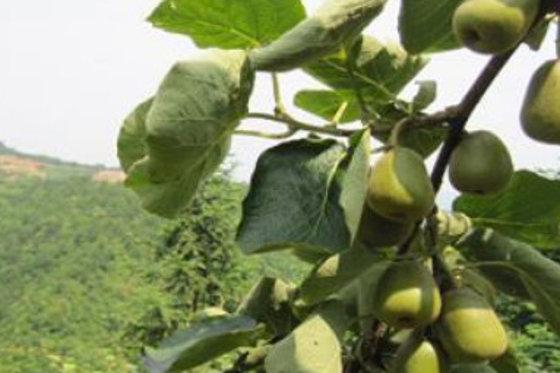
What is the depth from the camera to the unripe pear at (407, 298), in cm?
71.9
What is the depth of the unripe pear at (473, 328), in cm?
72.6
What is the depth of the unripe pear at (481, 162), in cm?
68.0
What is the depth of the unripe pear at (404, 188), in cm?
66.0
